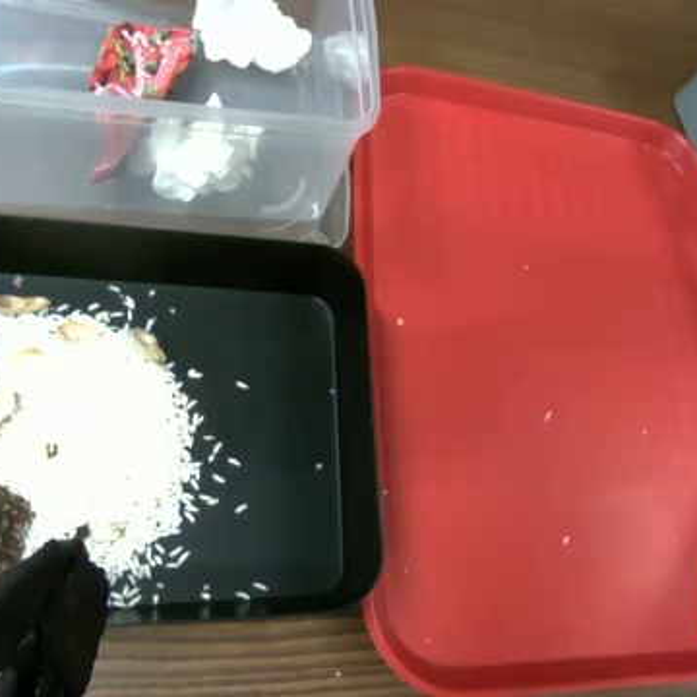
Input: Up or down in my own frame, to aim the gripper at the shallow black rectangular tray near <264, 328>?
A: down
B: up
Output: A: down
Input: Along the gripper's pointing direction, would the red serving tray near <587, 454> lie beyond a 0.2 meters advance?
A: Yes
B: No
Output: A: Yes
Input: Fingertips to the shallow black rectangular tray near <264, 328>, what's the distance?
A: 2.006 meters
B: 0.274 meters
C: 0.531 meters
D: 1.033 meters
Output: B: 0.274 meters
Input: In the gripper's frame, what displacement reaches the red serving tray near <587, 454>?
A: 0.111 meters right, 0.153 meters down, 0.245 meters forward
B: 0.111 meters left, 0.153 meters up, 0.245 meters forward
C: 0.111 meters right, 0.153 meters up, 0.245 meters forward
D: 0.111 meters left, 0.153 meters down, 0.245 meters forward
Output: A: 0.111 meters right, 0.153 meters down, 0.245 meters forward
